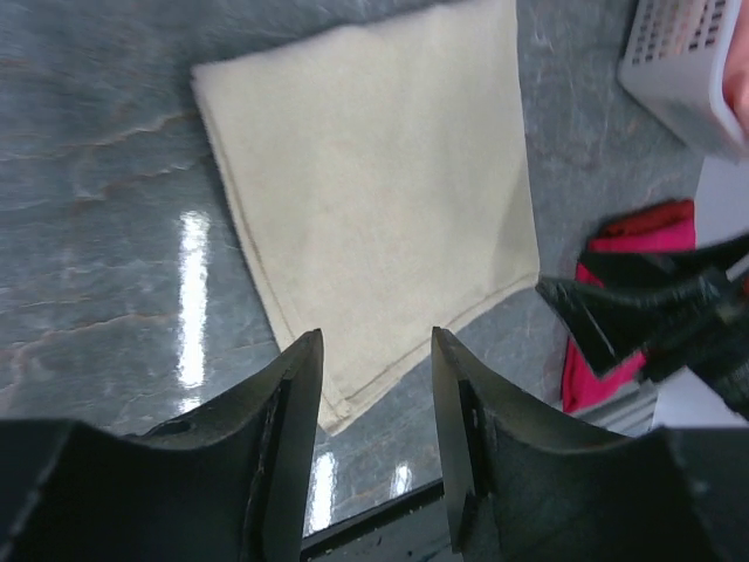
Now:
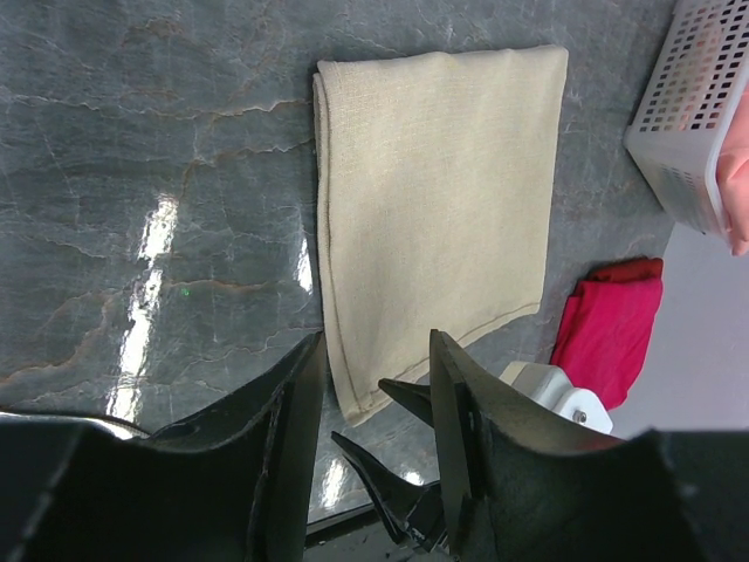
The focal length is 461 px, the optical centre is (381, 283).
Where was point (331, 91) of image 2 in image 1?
[213, 97]
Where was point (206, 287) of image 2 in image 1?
[127, 323]
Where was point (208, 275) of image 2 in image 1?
[126, 311]
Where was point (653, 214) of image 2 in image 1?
[674, 152]
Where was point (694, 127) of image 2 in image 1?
[692, 47]
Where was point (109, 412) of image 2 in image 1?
hidden
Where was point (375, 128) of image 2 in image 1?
[281, 125]
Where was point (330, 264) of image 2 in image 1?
[266, 275]
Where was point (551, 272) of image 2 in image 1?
[551, 236]
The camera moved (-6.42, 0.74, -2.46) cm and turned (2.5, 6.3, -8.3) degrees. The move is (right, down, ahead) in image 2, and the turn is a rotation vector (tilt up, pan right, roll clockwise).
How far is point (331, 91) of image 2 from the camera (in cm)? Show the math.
Same point in image 1: (213, 97)
Lens distortion: small
With the camera's turn undone = (213, 97) rotated by (-2.5, -6.3, 8.3) degrees = (185, 86)
Disparity in x = 185 − 331 = -146 px
Pixels from centre = 185 − 381 = -196 px
Depth = (focal length × move right − pixels from centre × move ahead) / disparity = (461 × (-6.42) − (-196) × (-2.46)) / (-146) = (-2959.62 − 482.16) / (-146) = -3441.78 / (-146) = 23.6 cm
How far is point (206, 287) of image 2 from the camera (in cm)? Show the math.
Same point in image 1: (127, 323)
Lens distortion: small
With the camera's turn undone = (127, 323) rotated by (-2.5, -6.3, 8.3) degrees = (51, 303)
Disparity in x = 51 − 206 = -155 px
Pixels from centre = 51 − 381 = -330 px
Depth = (focal length × move right − pixels from centre × move ahead) / disparity = (461 × (-6.42) − (-330) × (-2.46)) / (-155) = (-2959.62 − 811.8) / (-155) = -3771.42 / (-155) = 24.3 cm
